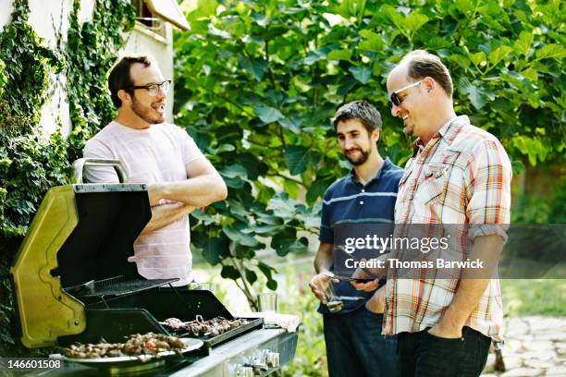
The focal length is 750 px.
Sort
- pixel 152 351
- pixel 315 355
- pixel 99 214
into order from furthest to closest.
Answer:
1. pixel 315 355
2. pixel 99 214
3. pixel 152 351

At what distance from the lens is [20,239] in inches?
110

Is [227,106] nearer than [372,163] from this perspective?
No

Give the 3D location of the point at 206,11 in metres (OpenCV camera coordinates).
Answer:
(-0.49, -1.15, 4.83)

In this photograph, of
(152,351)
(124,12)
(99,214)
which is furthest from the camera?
(124,12)

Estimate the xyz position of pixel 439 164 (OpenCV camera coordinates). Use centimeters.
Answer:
(52, -8, 249)

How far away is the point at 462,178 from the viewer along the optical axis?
2.42 metres

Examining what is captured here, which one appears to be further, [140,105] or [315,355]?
[315,355]

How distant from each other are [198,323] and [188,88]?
2641 mm

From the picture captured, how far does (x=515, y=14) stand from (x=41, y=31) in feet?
9.28

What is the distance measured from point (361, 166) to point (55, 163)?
1455mm

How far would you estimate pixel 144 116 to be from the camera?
3125mm

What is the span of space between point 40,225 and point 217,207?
2200 millimetres

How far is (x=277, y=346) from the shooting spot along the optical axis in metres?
2.87

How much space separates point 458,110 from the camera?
15.7 ft

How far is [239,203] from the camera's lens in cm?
459

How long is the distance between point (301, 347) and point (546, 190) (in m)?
9.06

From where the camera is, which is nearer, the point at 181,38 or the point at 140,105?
the point at 140,105

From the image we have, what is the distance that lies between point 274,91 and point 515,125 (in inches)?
61.3

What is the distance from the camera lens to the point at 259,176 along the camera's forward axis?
16.9 ft

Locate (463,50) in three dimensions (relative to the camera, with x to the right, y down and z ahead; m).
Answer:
(1.06, -0.81, 4.38)

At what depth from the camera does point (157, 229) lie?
10.1 ft

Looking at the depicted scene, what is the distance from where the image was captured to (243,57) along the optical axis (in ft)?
15.6
